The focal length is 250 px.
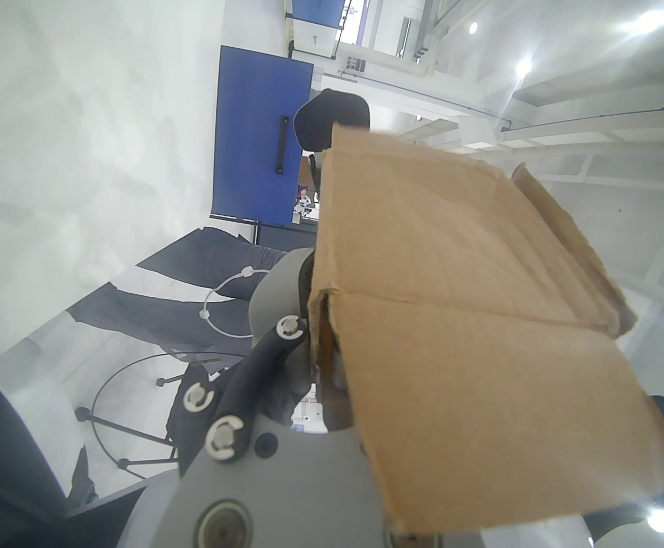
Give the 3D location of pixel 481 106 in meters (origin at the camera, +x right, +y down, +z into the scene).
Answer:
(3.575, -3.779, 5.340)

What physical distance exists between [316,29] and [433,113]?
307.6 centimetres

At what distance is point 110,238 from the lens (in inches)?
10.21

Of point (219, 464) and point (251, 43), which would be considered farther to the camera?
point (251, 43)

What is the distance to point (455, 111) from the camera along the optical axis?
17.879 ft

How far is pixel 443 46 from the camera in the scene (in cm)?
525.8

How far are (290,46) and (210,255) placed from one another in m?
5.730

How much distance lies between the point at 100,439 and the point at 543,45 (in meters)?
7.218

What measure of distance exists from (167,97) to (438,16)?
726.2cm

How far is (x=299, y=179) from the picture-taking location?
0.796 metres

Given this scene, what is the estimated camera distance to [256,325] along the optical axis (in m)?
0.107

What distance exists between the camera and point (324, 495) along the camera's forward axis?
5.0cm

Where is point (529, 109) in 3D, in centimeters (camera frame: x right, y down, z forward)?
(425.4, -337.5, 473.6)

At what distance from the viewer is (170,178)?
373mm

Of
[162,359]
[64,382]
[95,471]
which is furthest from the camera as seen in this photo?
[162,359]

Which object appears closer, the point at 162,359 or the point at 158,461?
the point at 158,461

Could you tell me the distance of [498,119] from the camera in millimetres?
5212

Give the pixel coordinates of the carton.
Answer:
(456, 312)
